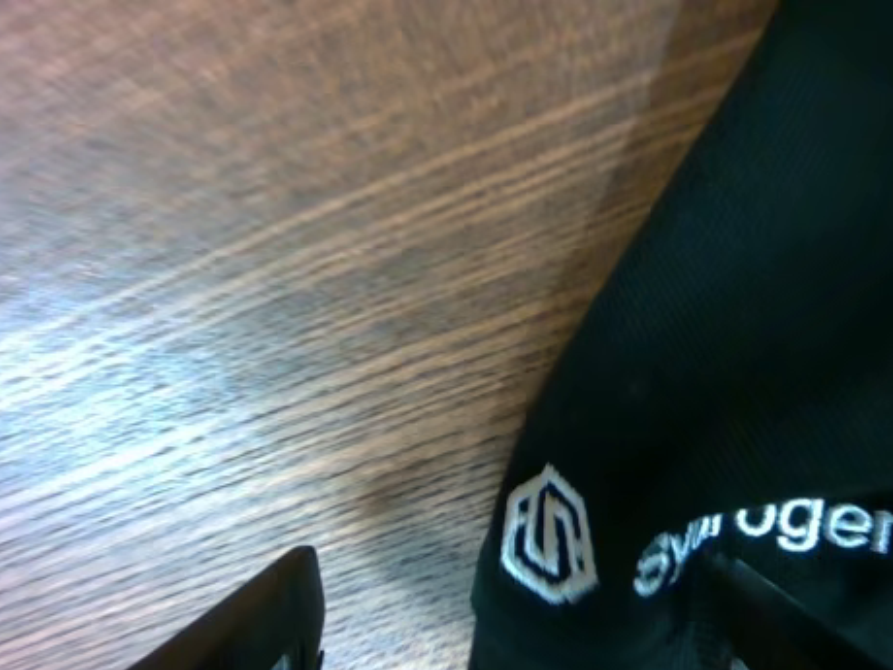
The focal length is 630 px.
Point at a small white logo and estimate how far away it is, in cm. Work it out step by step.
Position in the image: (546, 544)
Opposite edges: (536, 476), (554, 603)
Size in the image = sqrt((554 - 536)^2 + (603 - 476)^2) = 128 px
Actual size ≈ 1.8 cm
Distance from the camera = focal length * actual size / size in the image = 630 * 1.8 / 128 = 8.9 cm
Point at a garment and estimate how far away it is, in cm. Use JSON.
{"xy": [839, 414], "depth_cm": 9.3}
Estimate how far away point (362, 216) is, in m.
0.10
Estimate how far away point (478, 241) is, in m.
0.10
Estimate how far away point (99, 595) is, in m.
0.11
